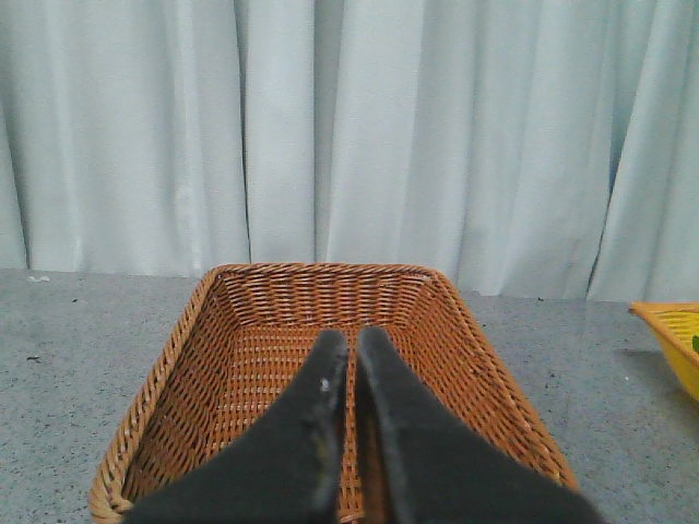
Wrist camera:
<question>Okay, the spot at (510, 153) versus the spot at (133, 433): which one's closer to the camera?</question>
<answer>the spot at (133, 433)</answer>
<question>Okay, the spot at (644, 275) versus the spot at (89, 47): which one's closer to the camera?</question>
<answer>the spot at (89, 47)</answer>
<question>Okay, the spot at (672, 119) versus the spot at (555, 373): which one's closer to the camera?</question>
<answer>the spot at (555, 373)</answer>
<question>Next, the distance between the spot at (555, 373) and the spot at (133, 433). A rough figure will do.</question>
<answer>38 centimetres</answer>
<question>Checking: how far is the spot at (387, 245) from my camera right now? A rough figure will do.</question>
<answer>68 centimetres</answer>
